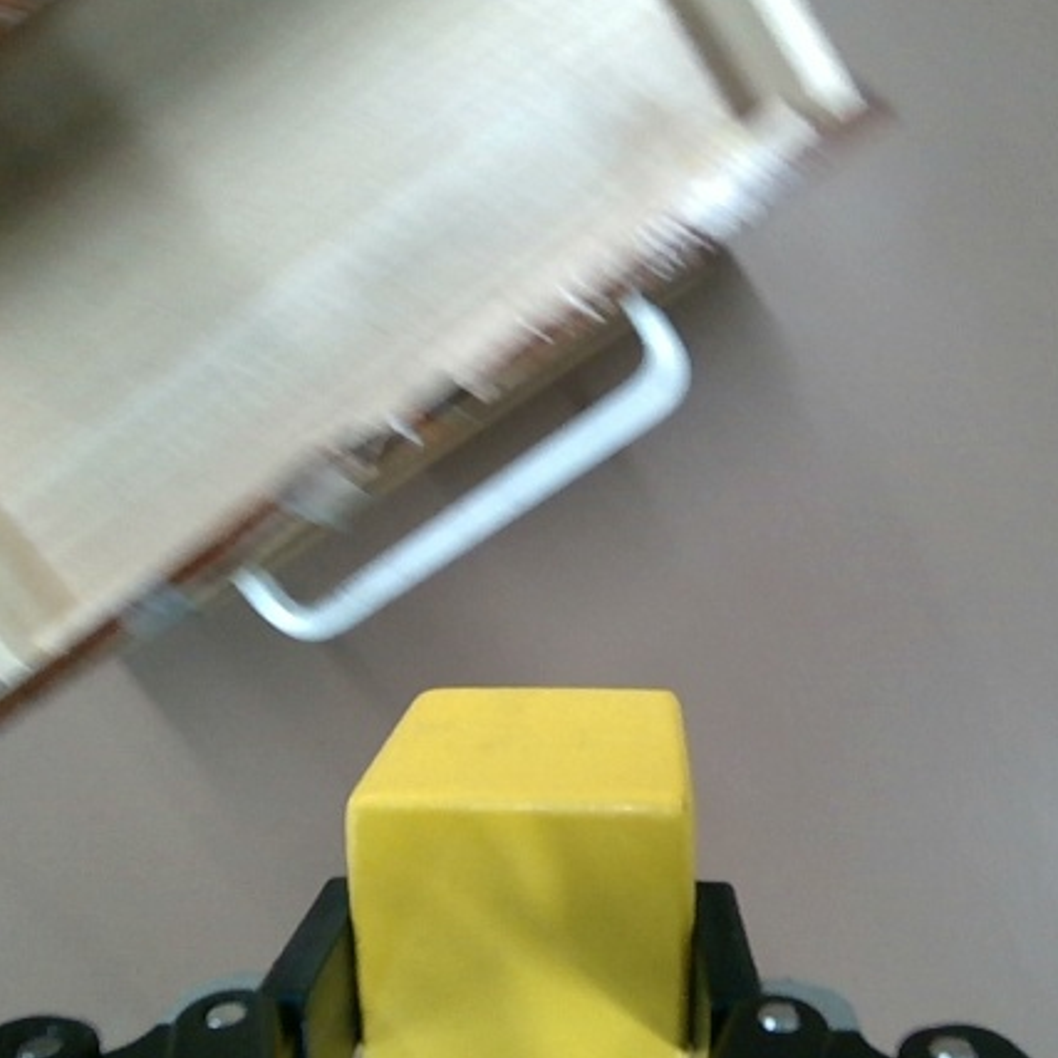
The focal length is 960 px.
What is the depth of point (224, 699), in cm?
49.2
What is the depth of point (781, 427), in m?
0.465
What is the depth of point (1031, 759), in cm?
49.0
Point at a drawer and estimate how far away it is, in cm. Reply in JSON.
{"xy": [149, 291], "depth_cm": 33.3}
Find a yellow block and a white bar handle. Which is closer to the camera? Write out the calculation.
Yellow block: at (524, 856), depth ≈ 13.8 cm
White bar handle: at (595, 434), depth ≈ 30.4 cm
Depths: 13.8 < 30.4
Closer: yellow block
